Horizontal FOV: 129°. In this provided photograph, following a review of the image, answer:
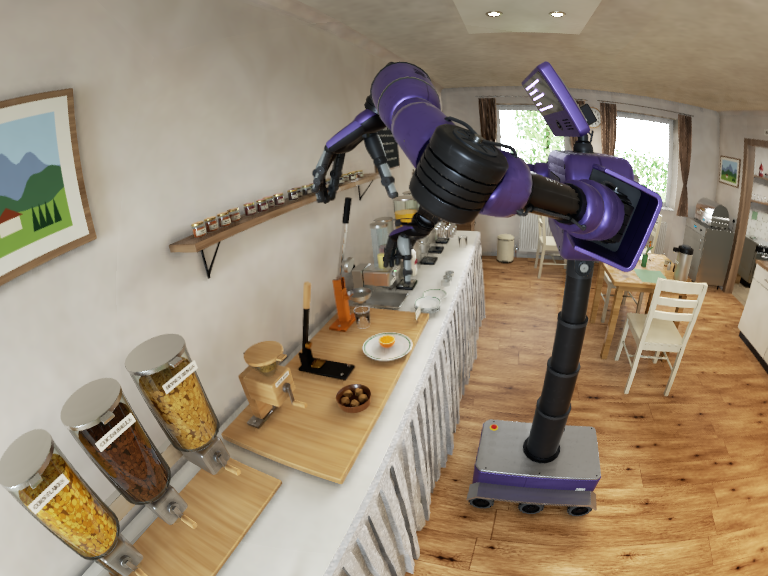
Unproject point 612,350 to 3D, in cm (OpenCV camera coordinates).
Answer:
(205.1, 56.1, 255.0)

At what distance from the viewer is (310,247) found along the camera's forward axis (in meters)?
1.63

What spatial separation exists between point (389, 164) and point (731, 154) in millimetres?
4767

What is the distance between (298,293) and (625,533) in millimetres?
2126

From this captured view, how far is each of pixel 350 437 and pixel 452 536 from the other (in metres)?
0.98

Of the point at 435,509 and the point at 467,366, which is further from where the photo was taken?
the point at 467,366

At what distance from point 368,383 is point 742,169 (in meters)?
5.20

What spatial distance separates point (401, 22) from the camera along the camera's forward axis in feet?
5.20

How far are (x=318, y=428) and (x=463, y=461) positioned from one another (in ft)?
3.93

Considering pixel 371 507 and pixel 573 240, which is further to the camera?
pixel 371 507

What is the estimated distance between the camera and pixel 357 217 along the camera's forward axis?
2100 mm

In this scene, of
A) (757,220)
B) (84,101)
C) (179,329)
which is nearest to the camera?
(84,101)

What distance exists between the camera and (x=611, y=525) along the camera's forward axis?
1201 mm

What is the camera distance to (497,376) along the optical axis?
2509mm

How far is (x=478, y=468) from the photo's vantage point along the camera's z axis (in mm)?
1486

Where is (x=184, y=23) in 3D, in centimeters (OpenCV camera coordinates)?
(-65.1, -86.3, 73.7)

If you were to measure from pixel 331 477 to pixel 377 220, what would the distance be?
141.1 cm

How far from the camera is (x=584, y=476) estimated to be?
128.8 cm

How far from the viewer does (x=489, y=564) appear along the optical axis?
1.20 m

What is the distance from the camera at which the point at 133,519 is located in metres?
0.67

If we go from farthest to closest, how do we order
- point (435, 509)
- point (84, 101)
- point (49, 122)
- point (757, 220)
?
point (757, 220), point (435, 509), point (84, 101), point (49, 122)

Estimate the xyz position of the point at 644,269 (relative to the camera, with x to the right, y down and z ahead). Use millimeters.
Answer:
(2187, -155, 2278)

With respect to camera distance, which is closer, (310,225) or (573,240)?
(573,240)
